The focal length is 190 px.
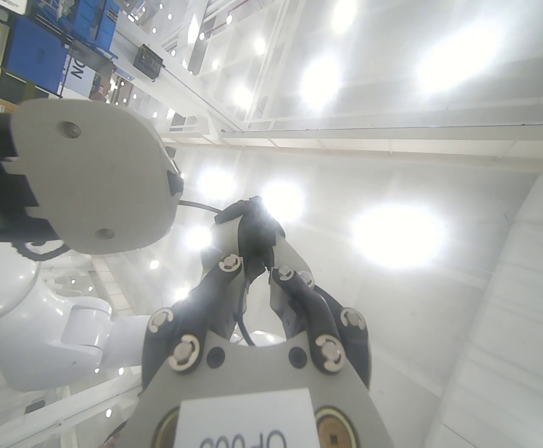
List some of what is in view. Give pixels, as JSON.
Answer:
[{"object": "zip tie", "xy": [251, 250]}]

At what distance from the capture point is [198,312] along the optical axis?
0.074 meters

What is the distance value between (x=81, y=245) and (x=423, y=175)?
5322mm

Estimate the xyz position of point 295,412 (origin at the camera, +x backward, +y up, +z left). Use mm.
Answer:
(-51, -51, -9)

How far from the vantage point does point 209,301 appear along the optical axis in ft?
0.258

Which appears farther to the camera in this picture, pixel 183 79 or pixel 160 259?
pixel 160 259

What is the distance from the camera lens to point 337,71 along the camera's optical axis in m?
4.099

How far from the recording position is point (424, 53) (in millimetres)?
3345

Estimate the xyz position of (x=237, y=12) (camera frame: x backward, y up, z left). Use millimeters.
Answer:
(-5082, 5657, 638)

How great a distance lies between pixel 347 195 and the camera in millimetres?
4406

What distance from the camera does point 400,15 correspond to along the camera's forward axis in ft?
11.488

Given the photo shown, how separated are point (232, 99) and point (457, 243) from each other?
653.4 centimetres

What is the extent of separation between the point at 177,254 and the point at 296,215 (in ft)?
12.307

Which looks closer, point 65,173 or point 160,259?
point 65,173

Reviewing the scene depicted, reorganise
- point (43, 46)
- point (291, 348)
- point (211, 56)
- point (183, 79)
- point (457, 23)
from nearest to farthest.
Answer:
1. point (291, 348)
2. point (457, 23)
3. point (43, 46)
4. point (183, 79)
5. point (211, 56)

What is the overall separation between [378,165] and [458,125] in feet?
4.245

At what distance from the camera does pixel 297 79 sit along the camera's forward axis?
15.012 feet

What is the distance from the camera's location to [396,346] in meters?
4.253
